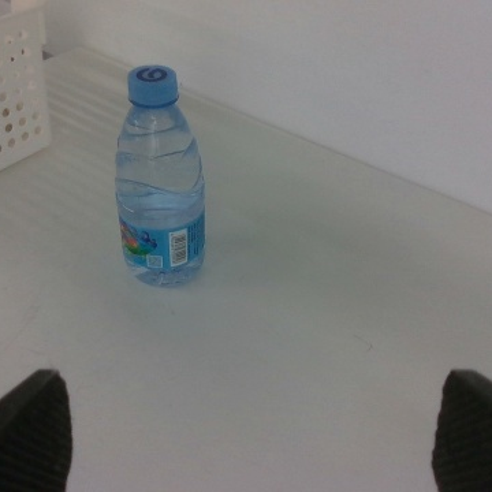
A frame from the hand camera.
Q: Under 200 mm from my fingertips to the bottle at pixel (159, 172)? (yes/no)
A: No
